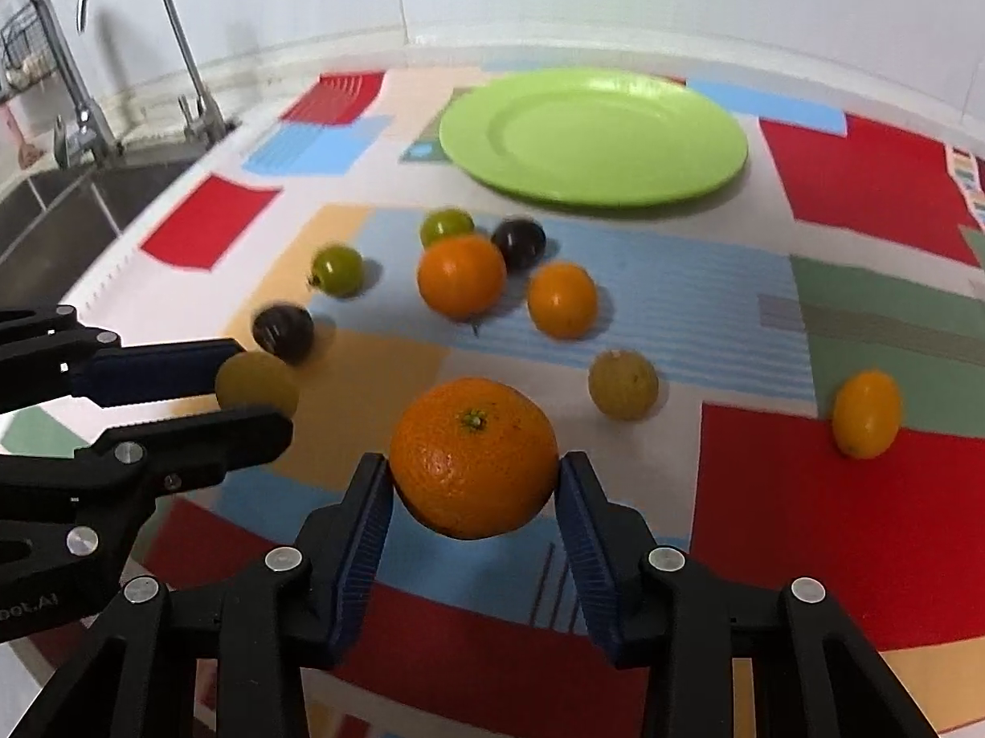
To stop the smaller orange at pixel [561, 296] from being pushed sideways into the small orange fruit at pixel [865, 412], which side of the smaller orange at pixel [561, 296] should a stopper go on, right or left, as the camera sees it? right
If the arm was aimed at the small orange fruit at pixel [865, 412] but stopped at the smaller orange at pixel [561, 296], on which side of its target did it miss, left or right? left
